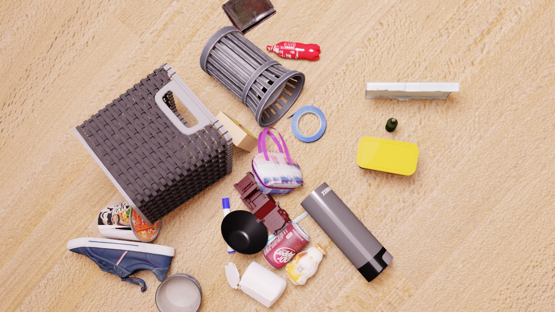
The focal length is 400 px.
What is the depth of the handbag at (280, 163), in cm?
99.5
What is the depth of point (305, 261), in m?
0.94
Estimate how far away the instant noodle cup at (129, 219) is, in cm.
105.2
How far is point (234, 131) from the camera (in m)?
0.98
